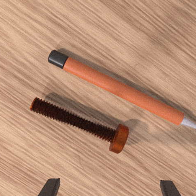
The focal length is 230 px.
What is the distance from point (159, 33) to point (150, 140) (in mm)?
87

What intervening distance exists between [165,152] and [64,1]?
5.71 inches

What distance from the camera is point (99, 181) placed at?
0.687 ft

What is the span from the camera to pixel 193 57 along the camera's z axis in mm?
175

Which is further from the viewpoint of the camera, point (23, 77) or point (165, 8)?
point (23, 77)

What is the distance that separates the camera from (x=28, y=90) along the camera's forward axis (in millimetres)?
193

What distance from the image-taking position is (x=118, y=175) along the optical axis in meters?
0.207

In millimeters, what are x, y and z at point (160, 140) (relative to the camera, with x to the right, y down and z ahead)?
(53, 36, 195)

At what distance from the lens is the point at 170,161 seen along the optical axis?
7.83 inches

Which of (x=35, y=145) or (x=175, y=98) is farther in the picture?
(x=35, y=145)

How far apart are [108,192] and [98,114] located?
0.244ft

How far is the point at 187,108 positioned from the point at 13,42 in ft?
0.479

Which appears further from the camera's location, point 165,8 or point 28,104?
point 28,104

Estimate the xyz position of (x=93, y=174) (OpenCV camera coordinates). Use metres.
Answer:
(-0.004, 0.068, 0.208)

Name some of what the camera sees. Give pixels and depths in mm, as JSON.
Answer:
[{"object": "bolt", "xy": [99, 130], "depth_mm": 180}, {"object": "pen", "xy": [120, 89], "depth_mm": 176}]

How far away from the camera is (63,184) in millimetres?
213

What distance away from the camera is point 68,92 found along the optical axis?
0.191 meters

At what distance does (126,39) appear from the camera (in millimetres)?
176
